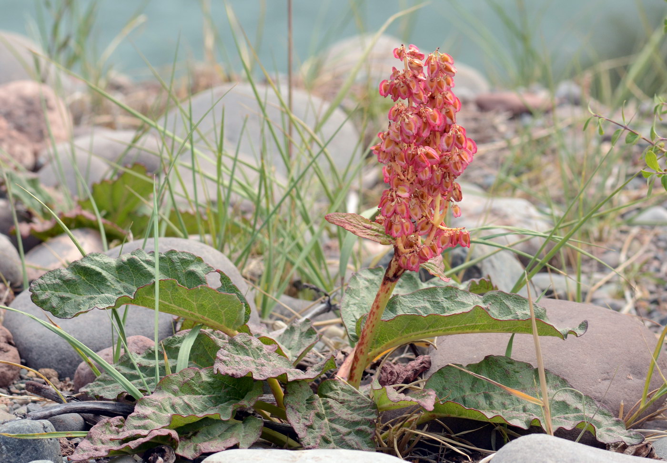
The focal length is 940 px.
Find the depth of the pink-tinged rock at (108, 356). Answer: 25.7 inches.
Is it the flowering plant at (414, 178) or the gray rock at (101, 318) that's farther from the camera? Answer: The gray rock.
Find the depth of the leaf with reddish tint at (518, 409). Answer: 22.6 inches.
From where the camera stands, is the spot at (493, 214) or the spot at (93, 281) closer? Answer: The spot at (93, 281).
please estimate depth for the spot at (571, 365) Answer: 24.5 inches.
I need to know: is the large green leaf at (459, 316) over 10 inches from the camera? Answer: Yes.
